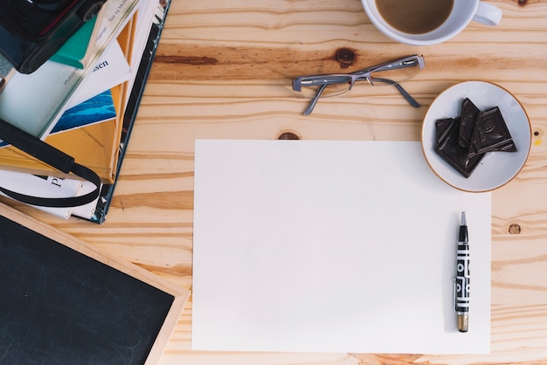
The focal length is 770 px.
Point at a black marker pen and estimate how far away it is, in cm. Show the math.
Location: (462, 277)
Endpoints: (461, 331), (463, 211)
Size in the image = √((463 − 461)² + (331 − 211)²) = 120 px
Physical size ≈ 12.0 cm
Depth = focal length × physical size ÷ size in the image = 770 × 12.0 ÷ 120 = 77.0 cm
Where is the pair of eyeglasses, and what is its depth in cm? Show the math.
Location: (368, 75)
Endpoints: (293, 89), (424, 66)
Size in the image = √((424 − 293)² + (89 − 66)²) = 133 px
Physical size ≈ 13.3 cm
Depth = focal length × physical size ÷ size in the image = 770 × 13.3 ÷ 133 = 77.0 cm
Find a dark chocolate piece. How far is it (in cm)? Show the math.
Location: (456, 152)
Endpoints: (441, 123), (471, 172)
Size in the image = √((471 − 441)² + (172 − 123)²) = 57 px
Physical size ≈ 5.6 cm
Depth = focal length × physical size ÷ size in the image = 770 × 5.6 ÷ 57 = 75.6 cm
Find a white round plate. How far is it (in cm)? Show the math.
Location: (492, 161)
Endpoints: (462, 82), (495, 188)
Size in the image = √((495 − 462)² + (188 − 82)²) = 111 px
Physical size ≈ 10.9 cm
Depth = focal length × physical size ÷ size in the image = 770 × 10.9 ÷ 111 = 75.6 cm
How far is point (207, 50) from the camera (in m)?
0.78
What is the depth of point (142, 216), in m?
0.79
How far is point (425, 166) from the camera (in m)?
0.78
